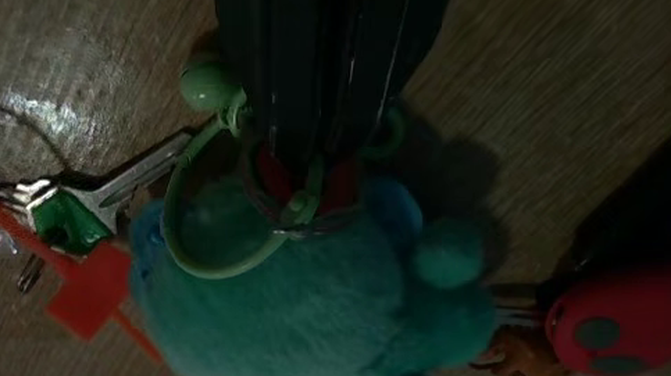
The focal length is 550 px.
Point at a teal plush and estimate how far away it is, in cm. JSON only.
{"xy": [334, 332], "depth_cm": 12.7}
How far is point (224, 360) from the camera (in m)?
0.139
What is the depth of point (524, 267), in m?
0.190
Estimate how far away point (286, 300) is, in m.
0.125
